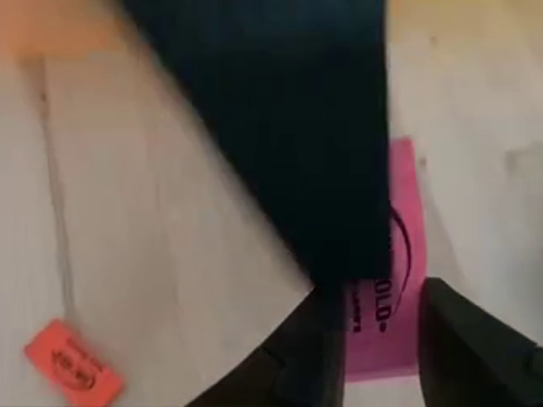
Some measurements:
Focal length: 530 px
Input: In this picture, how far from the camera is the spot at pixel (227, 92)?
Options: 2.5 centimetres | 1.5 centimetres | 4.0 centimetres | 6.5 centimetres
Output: 6.5 centimetres
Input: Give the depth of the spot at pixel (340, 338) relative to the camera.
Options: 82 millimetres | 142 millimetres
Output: 82 millimetres
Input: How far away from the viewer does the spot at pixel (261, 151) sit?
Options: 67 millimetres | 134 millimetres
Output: 67 millimetres
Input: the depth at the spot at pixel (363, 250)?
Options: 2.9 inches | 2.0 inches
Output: 2.9 inches
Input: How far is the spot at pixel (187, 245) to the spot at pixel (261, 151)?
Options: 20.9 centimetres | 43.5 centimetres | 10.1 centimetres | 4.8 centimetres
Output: 20.9 centimetres
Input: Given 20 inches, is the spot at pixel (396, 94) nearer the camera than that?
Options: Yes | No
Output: Yes
